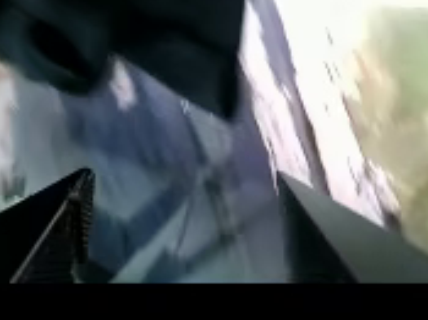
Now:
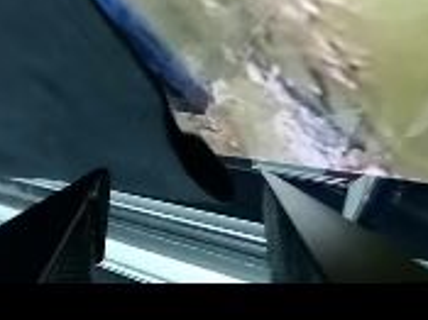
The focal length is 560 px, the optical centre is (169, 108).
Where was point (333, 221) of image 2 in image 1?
on the gripper
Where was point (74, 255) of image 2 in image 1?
on the gripper
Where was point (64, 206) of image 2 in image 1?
on the gripper
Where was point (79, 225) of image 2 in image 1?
on the gripper
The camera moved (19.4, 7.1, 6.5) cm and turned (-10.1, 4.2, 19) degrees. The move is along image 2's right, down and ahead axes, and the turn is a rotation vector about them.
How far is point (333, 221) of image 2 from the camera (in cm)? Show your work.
In image 1: it moves with the camera, so can't triangulate
Estimated depth ≈ 12.8 cm
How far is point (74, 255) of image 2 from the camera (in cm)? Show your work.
In image 1: it moves with the camera, so can't triangulate
Estimated depth ≈ 12.9 cm
